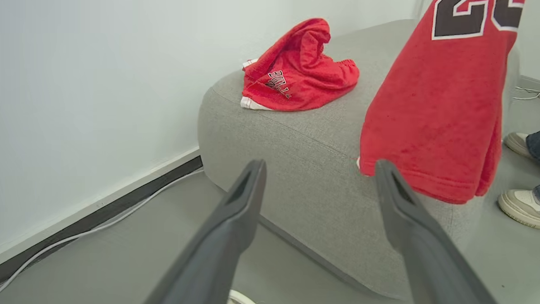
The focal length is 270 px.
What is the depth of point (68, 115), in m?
0.468
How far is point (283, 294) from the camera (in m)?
0.496
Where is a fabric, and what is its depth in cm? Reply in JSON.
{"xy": [297, 80], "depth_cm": 42.3}
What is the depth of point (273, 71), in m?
0.445
